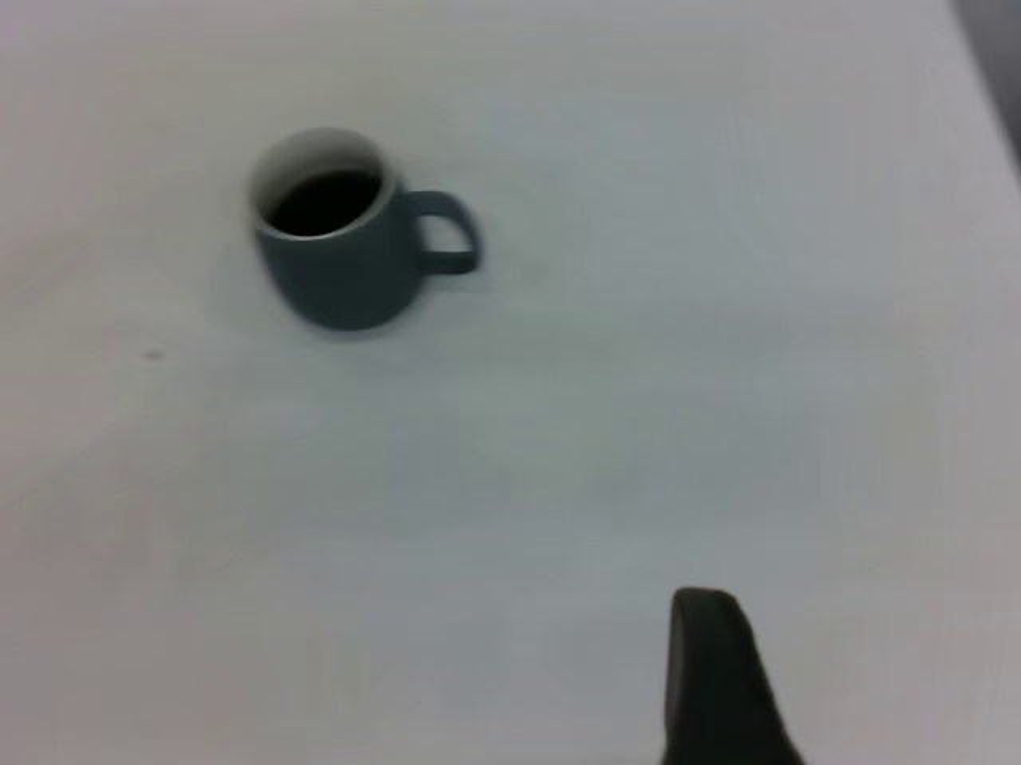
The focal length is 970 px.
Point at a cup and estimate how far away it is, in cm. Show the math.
Location: (339, 254)
Endpoints: (302, 133), (406, 306)
Apparent span = √((406 − 302)² + (306 − 133)²) = 202 px
Physical span ≈ 11.6 cm
Distance = focal length × physical span / apparent span = 970 × 11.6 / 202 = 55.7 cm
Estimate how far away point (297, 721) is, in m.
0.47
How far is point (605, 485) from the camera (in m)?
0.52
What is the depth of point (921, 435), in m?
0.52
